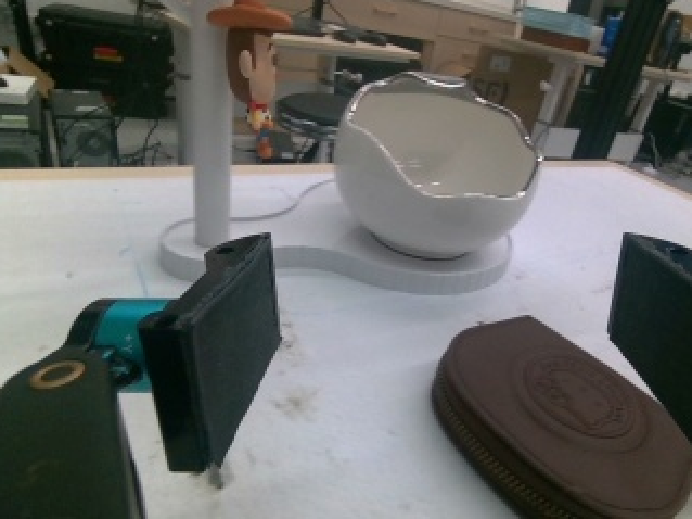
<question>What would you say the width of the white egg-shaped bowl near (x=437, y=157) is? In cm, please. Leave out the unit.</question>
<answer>12.8</answer>
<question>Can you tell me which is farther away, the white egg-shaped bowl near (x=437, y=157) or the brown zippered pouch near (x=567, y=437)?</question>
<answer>white egg-shaped bowl</answer>
